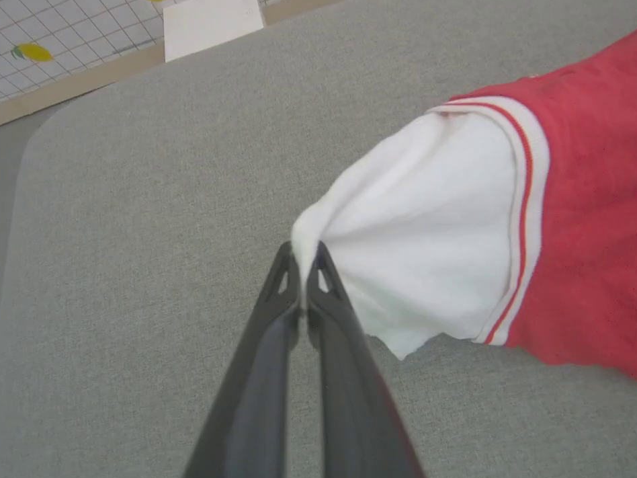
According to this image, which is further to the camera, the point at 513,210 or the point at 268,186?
the point at 268,186

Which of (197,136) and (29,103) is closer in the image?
(197,136)

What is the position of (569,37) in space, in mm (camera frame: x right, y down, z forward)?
(209, -168, 273)

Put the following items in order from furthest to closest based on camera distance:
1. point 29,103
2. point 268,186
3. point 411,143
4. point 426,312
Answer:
point 29,103 > point 268,186 > point 426,312 > point 411,143

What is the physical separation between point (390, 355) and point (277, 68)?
0.271 metres

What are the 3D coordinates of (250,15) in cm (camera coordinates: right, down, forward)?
(-14.4, -47.5, 66.0)

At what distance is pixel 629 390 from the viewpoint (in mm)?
203

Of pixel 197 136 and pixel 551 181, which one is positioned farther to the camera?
pixel 197 136

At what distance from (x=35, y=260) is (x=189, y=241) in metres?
0.174

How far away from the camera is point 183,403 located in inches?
8.98

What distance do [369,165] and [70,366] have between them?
0.938ft

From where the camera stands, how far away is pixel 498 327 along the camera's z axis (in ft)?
0.585

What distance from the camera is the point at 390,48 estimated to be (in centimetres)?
29.6

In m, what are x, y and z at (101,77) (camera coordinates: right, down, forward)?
(-0.594, -0.445, 0.821)

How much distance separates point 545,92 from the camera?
0.151m

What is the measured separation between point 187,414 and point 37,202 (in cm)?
27.7

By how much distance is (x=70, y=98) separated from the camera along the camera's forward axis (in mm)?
853

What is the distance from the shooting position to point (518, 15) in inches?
11.39

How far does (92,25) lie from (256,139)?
29.85 inches

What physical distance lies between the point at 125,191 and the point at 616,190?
1.136ft

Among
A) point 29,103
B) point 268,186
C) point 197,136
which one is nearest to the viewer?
point 268,186

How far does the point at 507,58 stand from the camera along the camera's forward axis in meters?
0.273

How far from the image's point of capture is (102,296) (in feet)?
0.858
